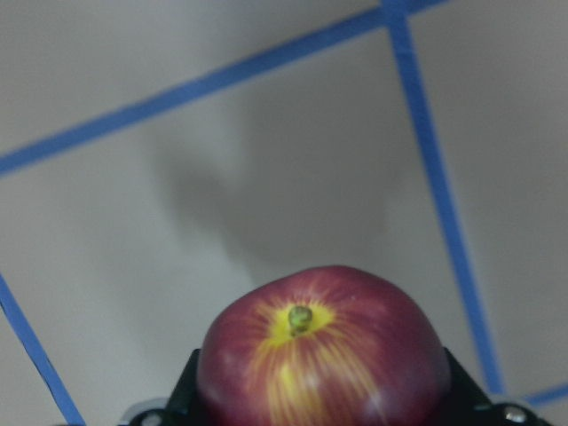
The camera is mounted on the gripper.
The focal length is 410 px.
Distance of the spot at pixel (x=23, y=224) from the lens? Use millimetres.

221 millimetres

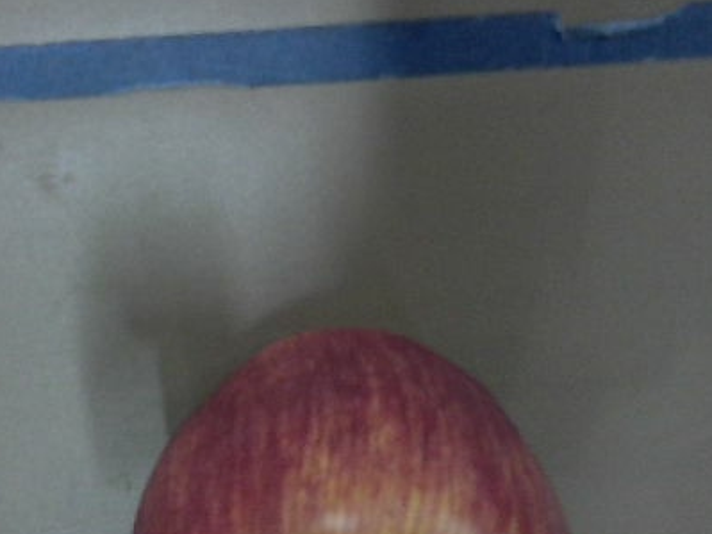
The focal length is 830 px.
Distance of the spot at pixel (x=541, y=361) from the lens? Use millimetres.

172 millimetres

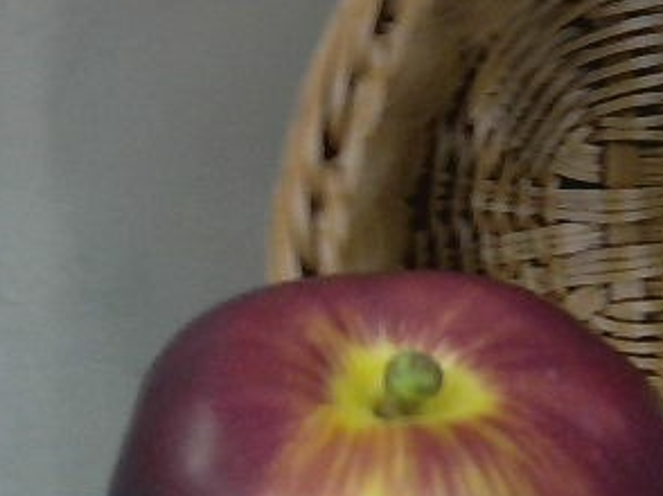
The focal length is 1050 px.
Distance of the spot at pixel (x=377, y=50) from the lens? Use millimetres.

209 millimetres

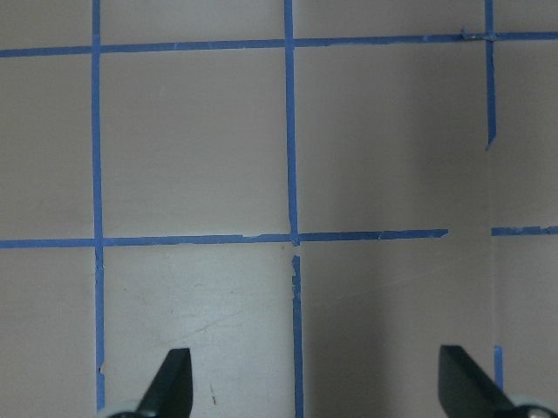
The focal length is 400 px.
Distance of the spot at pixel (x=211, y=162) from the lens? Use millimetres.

493 millimetres

